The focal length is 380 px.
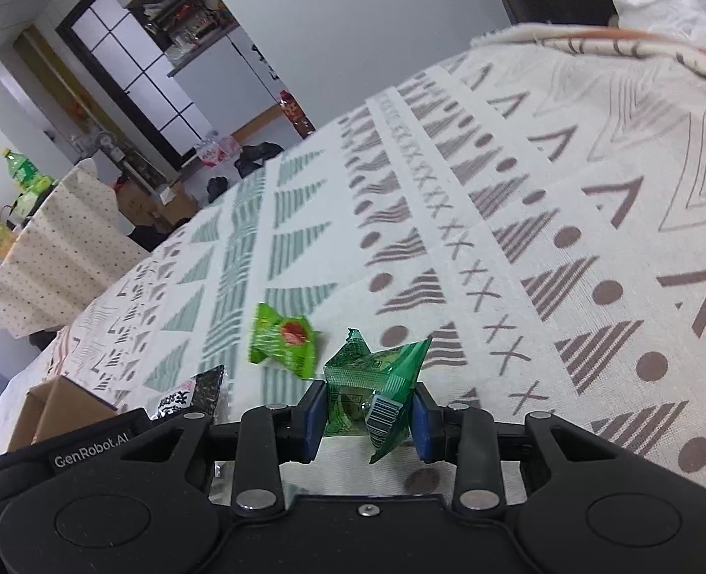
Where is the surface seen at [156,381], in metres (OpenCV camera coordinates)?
(-0.198, 0.093, 0.337)

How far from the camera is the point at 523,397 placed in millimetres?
156

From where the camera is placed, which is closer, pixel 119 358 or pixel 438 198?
pixel 438 198

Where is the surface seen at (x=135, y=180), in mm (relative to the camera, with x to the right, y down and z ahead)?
(-1766, -872, 2643)

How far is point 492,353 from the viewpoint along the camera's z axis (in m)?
0.180

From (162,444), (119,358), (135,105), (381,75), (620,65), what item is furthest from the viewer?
(135,105)

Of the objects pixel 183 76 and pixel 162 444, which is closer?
pixel 162 444

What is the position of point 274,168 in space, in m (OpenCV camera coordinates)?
(-0.109, -0.164, 0.501)

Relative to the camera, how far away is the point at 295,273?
317 mm

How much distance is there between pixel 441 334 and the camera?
8.09 inches

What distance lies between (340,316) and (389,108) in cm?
29.2

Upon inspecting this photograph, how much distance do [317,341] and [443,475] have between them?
0.421 ft

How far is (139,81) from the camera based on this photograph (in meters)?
2.422

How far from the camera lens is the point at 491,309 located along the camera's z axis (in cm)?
19.7

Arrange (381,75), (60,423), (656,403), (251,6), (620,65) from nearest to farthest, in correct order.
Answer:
(656,403)
(620,65)
(60,423)
(251,6)
(381,75)

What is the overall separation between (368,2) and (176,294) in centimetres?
121.3

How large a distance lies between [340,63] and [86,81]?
2.592 m

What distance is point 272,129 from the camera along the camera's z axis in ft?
7.293

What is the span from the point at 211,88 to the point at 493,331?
103.78 inches

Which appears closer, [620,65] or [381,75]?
[620,65]

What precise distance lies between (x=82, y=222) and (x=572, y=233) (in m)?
1.034

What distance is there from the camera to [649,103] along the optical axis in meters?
0.174

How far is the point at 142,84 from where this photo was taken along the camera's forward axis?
244.6 centimetres
